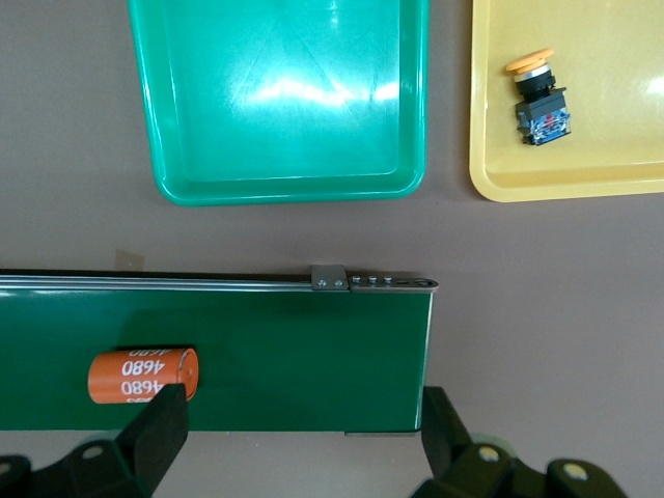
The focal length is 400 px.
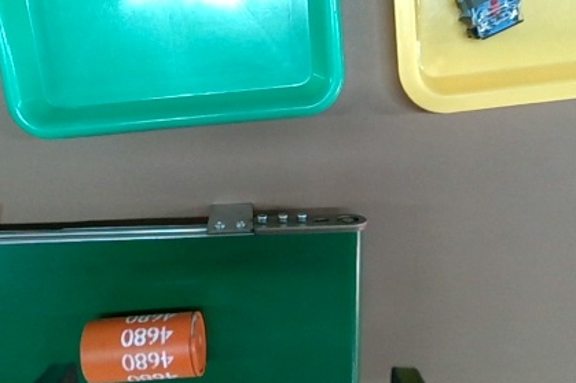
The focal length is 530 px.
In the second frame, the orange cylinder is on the left.
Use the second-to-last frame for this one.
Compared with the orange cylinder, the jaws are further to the right in the image.
